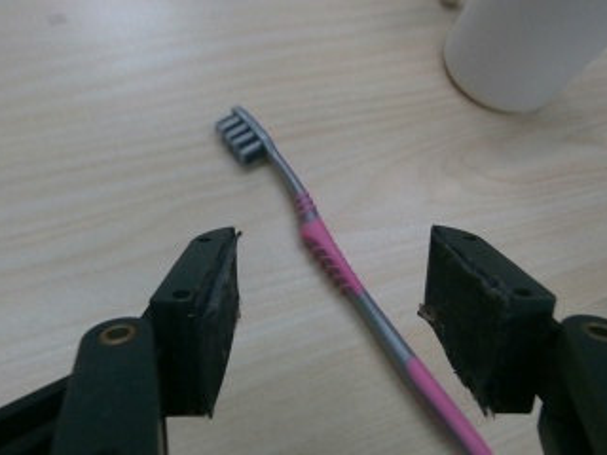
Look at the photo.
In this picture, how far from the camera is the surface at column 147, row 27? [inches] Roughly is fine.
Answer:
It's about 9 in away.
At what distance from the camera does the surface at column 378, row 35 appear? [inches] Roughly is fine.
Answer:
I'd say 10 in.
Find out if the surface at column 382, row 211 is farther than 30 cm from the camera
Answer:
No
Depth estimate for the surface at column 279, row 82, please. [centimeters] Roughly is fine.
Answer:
Maybe 22 cm.
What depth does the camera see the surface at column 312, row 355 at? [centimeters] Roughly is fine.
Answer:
The depth is 16 cm.
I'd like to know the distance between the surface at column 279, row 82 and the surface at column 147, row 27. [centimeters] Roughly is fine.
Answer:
Close to 8 cm.
